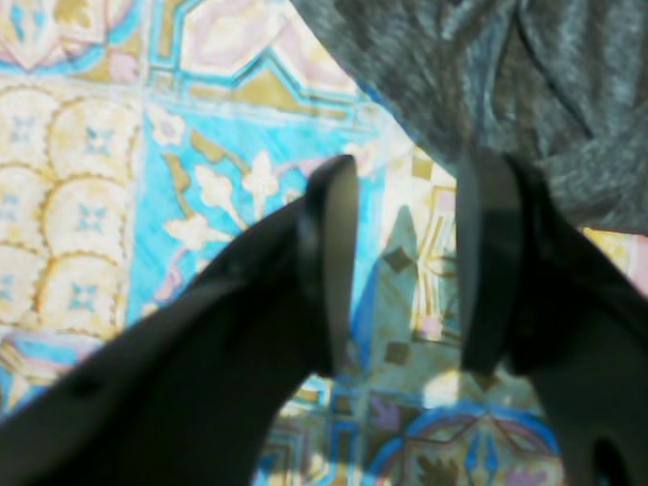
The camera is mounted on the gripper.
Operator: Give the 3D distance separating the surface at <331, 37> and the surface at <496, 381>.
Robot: I'd say 13.4 cm.
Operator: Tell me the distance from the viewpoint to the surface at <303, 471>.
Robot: Estimated at 19.6 cm.
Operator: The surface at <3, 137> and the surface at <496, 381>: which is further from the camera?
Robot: The surface at <3, 137> is further.
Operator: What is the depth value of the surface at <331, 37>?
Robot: It's about 17.9 cm away.
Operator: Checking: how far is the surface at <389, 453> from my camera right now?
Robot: The surface at <389, 453> sits about 18.9 cm away.
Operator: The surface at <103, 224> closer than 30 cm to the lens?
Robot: yep
